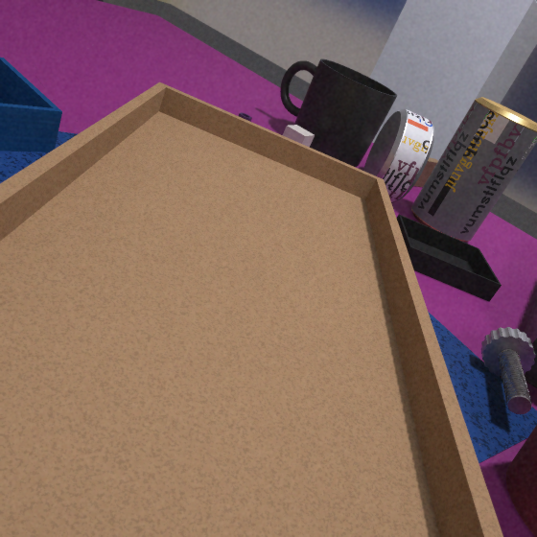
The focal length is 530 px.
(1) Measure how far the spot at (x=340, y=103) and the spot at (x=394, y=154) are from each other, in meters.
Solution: 0.102
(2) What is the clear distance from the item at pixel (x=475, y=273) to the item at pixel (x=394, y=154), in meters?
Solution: 0.045
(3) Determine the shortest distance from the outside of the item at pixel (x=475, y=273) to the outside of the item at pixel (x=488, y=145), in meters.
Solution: 0.037
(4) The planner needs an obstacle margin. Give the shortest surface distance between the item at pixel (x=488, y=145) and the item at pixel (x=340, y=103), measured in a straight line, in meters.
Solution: 0.082
